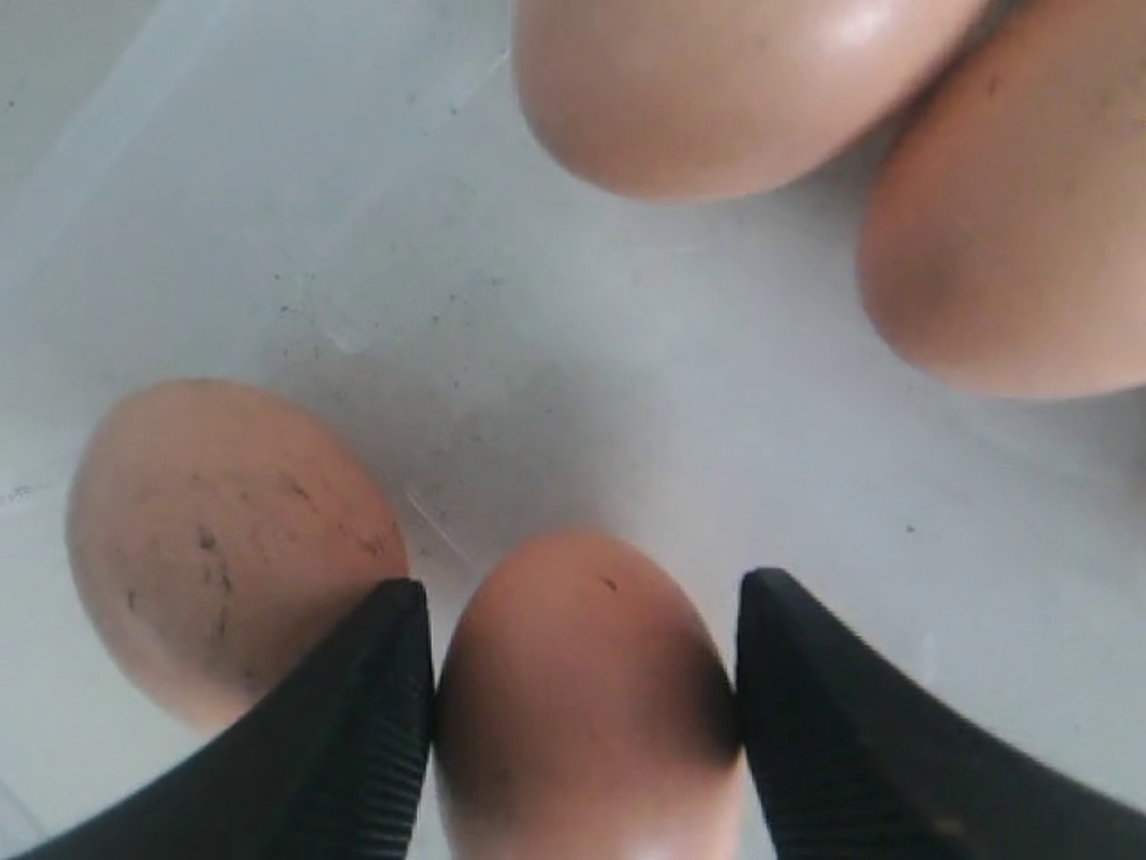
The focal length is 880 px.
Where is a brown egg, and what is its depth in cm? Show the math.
Position in the image: (586, 717)
Edges: (439, 696), (731, 696)
Span in the image = 731 − 439 = 292 px
Real span ≈ 3.7 cm
Depth = focal length × real span ÷ span in the image = 880 × 3.7 ÷ 292 = 11.2 cm
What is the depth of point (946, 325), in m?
0.090
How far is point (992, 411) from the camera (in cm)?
12.7
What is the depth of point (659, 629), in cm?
10.9
